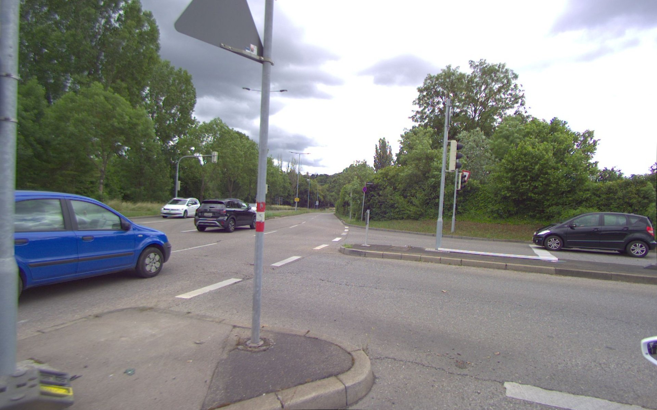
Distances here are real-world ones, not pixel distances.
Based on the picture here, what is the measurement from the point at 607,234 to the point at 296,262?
478 inches

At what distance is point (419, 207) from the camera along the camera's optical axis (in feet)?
71.2

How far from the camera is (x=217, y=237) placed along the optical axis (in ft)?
43.2

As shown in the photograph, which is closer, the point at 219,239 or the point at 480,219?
the point at 219,239

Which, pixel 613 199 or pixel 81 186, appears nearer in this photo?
pixel 613 199

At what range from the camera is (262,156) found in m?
3.09

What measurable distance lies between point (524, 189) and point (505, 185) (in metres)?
1.26

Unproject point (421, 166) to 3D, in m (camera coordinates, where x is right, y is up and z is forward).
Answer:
(6.34, 2.78, 23.68)

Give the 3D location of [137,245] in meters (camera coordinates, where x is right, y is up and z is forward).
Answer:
(-3.58, -0.68, 6.22)

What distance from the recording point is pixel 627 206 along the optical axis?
15.6 m

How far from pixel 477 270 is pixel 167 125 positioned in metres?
56.2

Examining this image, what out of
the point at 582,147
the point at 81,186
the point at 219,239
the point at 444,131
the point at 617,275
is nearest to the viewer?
the point at 617,275

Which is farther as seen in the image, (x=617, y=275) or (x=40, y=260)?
(x=617, y=275)

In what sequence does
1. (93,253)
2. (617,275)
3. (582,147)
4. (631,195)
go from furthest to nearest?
1. (582,147)
2. (631,195)
3. (617,275)
4. (93,253)

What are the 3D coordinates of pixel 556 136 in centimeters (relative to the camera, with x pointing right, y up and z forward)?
(1196, 362, 1788)

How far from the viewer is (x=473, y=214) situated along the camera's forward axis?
20.1 meters

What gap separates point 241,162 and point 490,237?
143 ft

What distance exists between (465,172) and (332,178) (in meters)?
60.5

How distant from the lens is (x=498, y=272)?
7.51 m

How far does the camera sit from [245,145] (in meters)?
53.8

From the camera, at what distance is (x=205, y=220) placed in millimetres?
14779

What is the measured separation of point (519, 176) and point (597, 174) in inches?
166

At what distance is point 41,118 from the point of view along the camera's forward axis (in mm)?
24053
